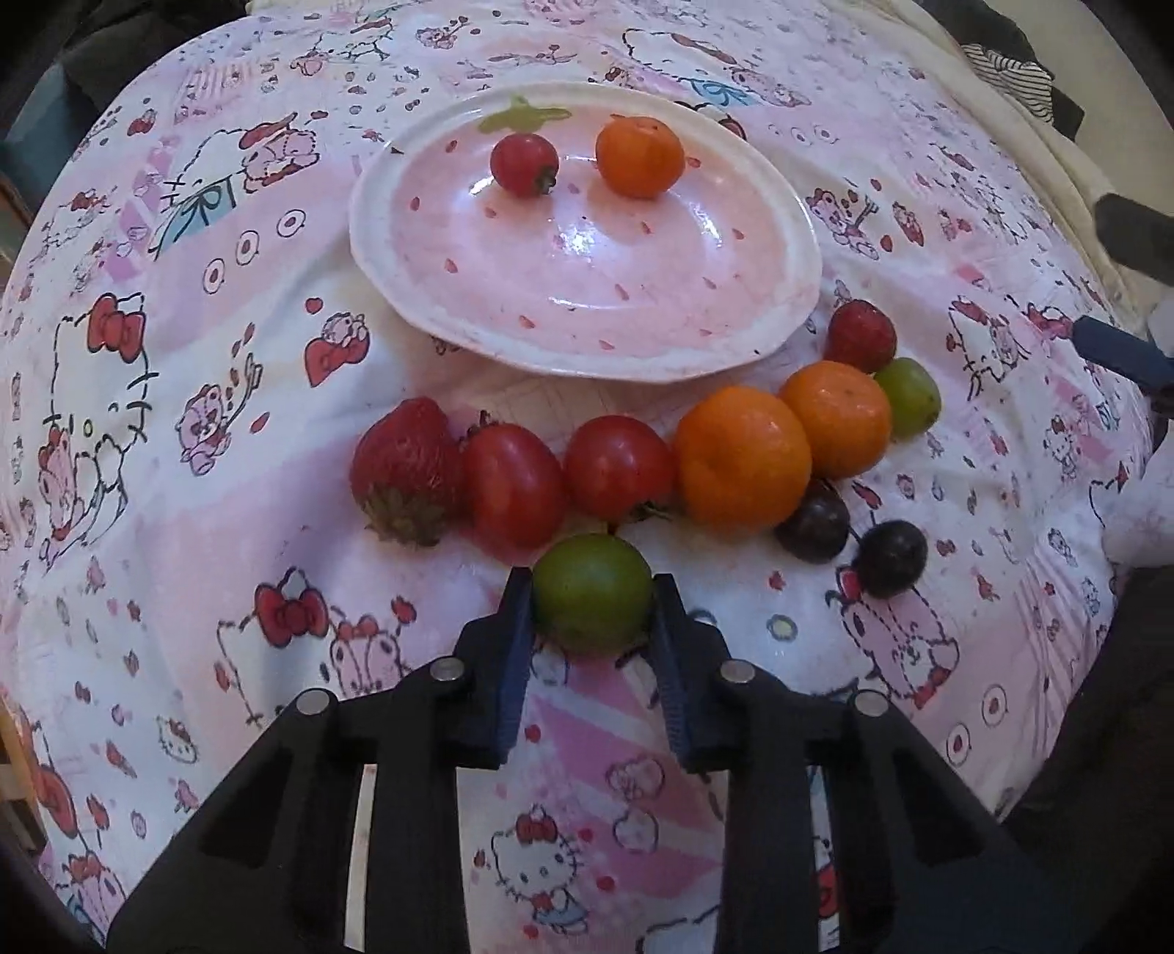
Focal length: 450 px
Question: What width must the gripper clear to close on the held fruit?
A: 0.07 metres
B: 0.10 metres
C: 0.03 metres
D: 0.05 metres
Answer: C

Question: Identify whichever of the held fruit and the plate lies farther from the camera.
A: the held fruit
B: the plate
Answer: B

Question: What's the length of the vector from the held fruit near x=591, y=593 to the plate near x=778, y=242?
A: 0.33 metres
B: 0.17 metres
Answer: B

